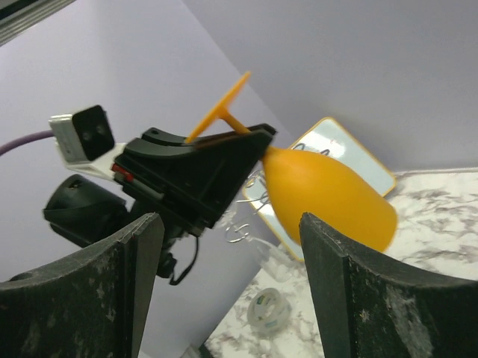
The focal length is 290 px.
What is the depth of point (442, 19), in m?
0.516
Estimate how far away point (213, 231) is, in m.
0.926
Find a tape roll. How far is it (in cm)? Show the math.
Pixel: (269, 309)
Edges: (253, 327), (284, 297)
Apparent size = √((284 − 253)² + (327 − 297)²) = 43 px
Physical size ≈ 10.7 cm
Distance from the camera = focal length × physical size ÷ apparent size = 290 × 10.7 ÷ 43 = 72.2 cm
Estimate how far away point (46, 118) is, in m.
0.730
